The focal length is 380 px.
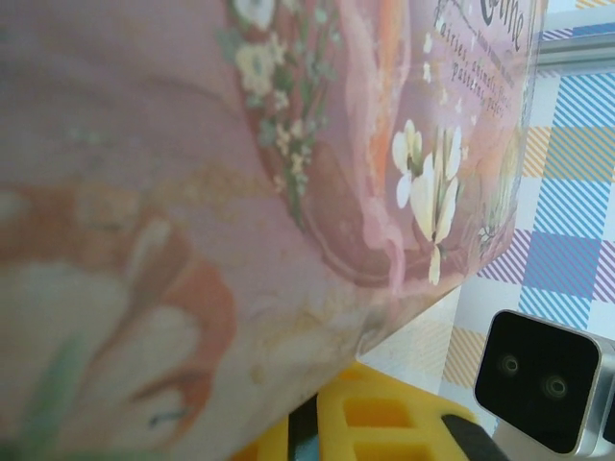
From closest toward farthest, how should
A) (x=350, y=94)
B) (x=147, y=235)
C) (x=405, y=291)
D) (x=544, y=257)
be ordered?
(x=147, y=235), (x=350, y=94), (x=405, y=291), (x=544, y=257)

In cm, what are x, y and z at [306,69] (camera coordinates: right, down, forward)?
(0.1, -2.2, 5.2)

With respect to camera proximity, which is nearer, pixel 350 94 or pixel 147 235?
pixel 147 235

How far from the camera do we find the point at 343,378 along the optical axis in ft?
0.250

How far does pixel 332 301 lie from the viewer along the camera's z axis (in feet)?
0.209

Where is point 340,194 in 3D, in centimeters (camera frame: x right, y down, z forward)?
(0.6, -0.6, 6.2)

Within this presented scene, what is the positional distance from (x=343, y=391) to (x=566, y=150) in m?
0.681

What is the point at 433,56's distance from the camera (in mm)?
79

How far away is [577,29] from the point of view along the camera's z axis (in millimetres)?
569

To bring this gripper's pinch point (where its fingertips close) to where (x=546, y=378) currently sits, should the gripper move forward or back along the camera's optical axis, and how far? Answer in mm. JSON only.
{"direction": "forward", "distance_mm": 41}

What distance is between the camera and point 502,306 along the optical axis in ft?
1.921

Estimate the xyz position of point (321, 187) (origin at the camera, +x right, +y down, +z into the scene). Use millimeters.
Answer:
(3, -7, 58)

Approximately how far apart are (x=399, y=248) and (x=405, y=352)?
12.70 inches

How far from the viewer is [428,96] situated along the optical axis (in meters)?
0.080

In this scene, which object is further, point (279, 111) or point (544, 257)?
point (544, 257)

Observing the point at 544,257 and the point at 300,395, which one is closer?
the point at 300,395

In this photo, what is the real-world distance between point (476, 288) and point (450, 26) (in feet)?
1.967

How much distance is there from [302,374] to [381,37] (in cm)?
5.7

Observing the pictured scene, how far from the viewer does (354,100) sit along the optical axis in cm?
6.1

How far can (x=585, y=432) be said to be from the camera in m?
0.122

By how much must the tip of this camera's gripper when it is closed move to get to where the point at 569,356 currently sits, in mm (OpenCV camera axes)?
(92, 8, 37)

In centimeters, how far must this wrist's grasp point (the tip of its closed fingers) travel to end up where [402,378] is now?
32.2

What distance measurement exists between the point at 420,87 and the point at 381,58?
1.6 cm

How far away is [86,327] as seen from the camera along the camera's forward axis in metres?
0.036

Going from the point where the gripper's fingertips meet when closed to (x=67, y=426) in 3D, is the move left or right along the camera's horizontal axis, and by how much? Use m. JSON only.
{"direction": "left", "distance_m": 0.023}

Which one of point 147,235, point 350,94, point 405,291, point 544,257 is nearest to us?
point 147,235
